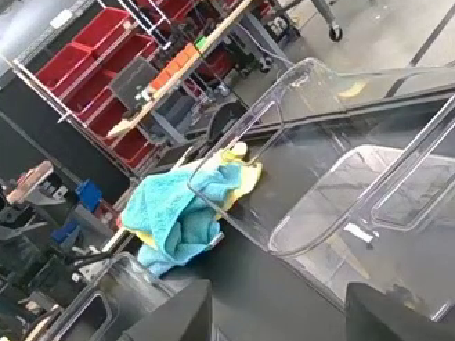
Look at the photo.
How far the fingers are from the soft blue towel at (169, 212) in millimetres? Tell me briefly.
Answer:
roughly 433 mm
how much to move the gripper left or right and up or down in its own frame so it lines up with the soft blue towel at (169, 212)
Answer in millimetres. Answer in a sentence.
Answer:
Move 94 mm to the left and 122 mm down.
